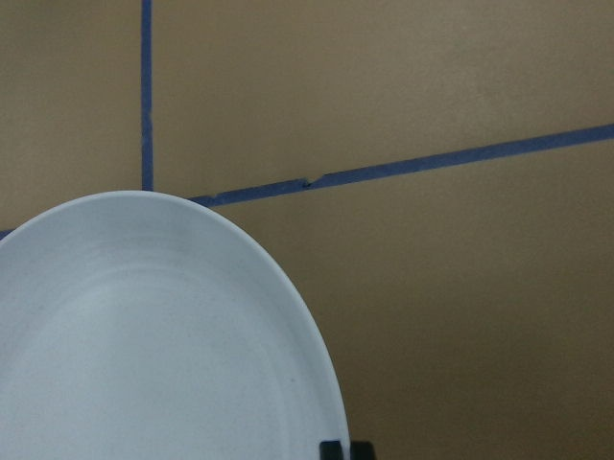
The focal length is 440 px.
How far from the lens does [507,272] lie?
28.3 centimetres

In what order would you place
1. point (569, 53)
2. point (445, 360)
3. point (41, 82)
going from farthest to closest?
point (41, 82) > point (569, 53) > point (445, 360)

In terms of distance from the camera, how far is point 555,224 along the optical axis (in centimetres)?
28.4

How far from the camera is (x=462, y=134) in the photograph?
31.0 cm

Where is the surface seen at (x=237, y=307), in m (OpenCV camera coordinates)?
(-0.037, 0.041, 0.230)

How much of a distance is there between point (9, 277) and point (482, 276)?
264 millimetres

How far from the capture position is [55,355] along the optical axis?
0.693 feet

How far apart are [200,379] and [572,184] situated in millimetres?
256

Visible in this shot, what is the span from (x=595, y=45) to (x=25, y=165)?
460mm

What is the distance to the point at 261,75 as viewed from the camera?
0.359 m

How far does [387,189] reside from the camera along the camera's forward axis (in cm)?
31.2

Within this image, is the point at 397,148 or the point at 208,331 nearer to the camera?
the point at 208,331

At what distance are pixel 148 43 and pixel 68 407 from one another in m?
0.314

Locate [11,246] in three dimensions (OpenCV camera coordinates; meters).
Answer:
(-0.137, 0.008, 0.205)

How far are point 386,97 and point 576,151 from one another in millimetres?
133

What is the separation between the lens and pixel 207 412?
199mm

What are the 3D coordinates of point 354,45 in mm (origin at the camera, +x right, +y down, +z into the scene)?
(36, -144, 348)

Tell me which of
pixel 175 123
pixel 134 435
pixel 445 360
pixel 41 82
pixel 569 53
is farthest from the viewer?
pixel 41 82

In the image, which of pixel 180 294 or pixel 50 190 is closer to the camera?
pixel 180 294

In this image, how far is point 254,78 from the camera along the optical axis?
360 mm

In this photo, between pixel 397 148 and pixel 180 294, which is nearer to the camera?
pixel 180 294

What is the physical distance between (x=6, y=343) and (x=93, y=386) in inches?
1.99

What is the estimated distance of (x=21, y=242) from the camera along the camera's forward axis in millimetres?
205
